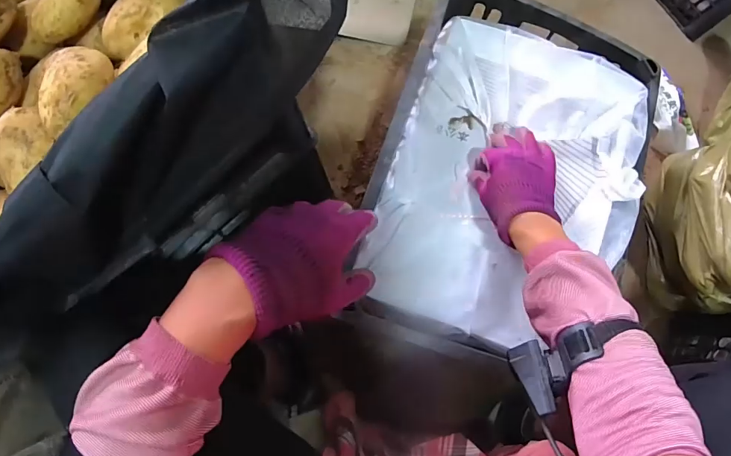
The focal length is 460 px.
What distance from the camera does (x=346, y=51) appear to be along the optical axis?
0.833 metres

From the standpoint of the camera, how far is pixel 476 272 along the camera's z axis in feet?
1.748

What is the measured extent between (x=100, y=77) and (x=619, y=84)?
23.21 inches

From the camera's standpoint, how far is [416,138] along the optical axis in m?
0.581

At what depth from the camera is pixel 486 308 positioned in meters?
0.520

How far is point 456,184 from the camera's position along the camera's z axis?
1.863 ft

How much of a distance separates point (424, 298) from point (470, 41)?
0.359m

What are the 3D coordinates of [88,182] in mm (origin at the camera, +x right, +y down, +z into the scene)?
(-168, -34, 242)

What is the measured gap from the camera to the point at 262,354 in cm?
52.5

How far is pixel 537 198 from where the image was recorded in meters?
0.466

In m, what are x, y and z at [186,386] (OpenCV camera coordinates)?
(-0.106, 0.087, 0.240)

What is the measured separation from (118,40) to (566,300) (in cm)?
44.3

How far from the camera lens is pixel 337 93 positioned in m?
0.826

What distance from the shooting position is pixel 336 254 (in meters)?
0.324

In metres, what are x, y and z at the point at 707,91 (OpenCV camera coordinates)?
(0.792, -0.370, 0.838)

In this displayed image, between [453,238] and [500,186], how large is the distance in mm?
103
